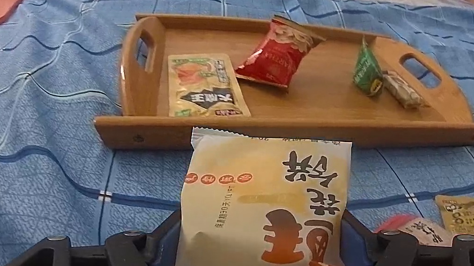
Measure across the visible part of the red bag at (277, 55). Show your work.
Actual span ~ 4.5 cm
Endpoints: (261, 43), (297, 69)
Span in the image = sqrt((297 - 261)**2 + (69 - 43)**2) = 44 px
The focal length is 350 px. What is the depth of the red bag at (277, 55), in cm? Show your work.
Depth = focal length * actual span / span in the image = 350 * 4.5 / 44 = 35.8 cm
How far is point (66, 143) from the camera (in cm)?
23.2
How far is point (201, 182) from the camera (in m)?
0.140
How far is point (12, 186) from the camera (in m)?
0.170
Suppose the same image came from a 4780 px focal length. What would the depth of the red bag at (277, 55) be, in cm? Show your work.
Depth = focal length * actual span / span in the image = 4780 * 4.5 / 44 = 488.9 cm
